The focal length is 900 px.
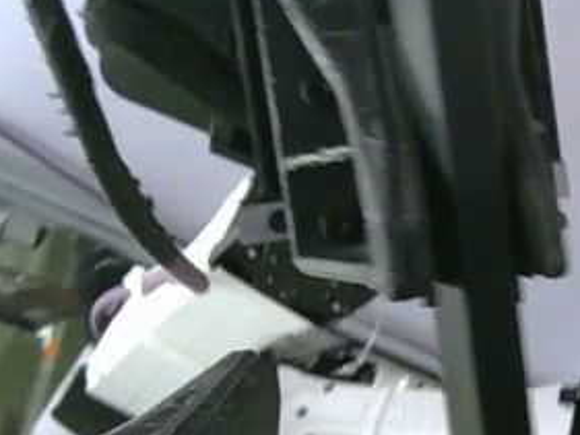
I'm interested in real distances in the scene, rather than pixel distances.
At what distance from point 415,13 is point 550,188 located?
0.03 metres

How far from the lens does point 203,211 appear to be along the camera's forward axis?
82.8 cm

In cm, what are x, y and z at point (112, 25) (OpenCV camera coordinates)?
(-5.3, -6.0, 29.8)

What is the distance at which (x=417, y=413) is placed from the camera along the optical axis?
1.555ft

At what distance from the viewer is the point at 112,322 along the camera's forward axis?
51.3cm

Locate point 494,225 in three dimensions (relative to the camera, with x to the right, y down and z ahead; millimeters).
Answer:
(31, 1, 133)

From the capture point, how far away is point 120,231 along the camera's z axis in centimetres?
83.2

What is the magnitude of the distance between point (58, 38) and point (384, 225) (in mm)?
141

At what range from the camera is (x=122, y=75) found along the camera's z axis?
0.31 meters

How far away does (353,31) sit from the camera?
16.4cm

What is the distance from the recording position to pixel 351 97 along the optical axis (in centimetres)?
15.1

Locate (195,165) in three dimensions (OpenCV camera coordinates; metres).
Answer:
(-0.077, -0.044, 0.802)

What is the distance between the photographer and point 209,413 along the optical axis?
0.374 feet

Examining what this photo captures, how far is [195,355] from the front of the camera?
0.45m

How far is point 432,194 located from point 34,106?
715mm

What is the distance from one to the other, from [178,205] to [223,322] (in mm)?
419
